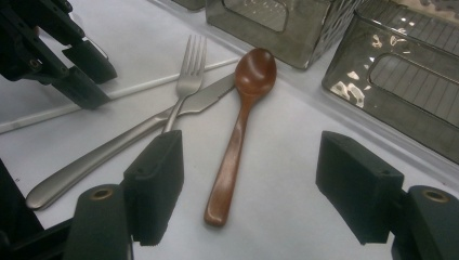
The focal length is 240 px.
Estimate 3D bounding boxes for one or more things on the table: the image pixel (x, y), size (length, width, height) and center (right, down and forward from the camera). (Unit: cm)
- brown wooden spoon: [256, 73], [16.9, 3.8, 2.2], [0.8, -0.8, 19.9] cm

